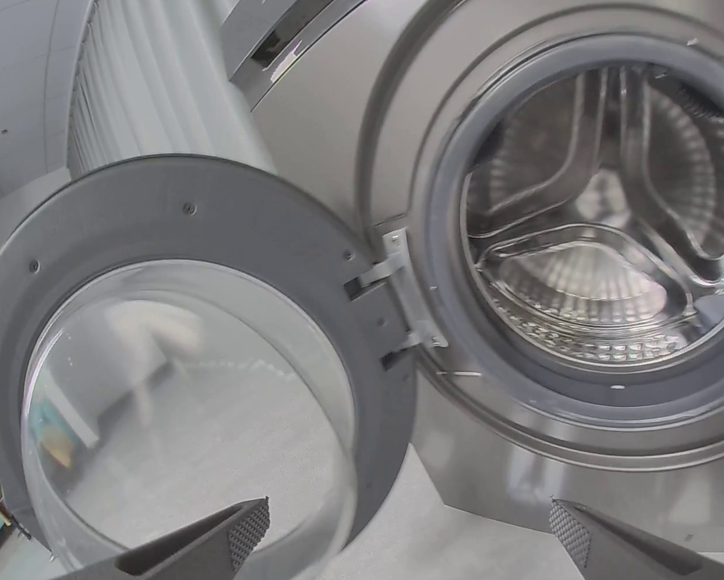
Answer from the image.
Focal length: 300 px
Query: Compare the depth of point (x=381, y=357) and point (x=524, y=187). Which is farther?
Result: Point (x=524, y=187).
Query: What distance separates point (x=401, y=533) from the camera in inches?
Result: About 19.0 inches.
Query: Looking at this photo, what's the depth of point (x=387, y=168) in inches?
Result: About 10.5 inches.
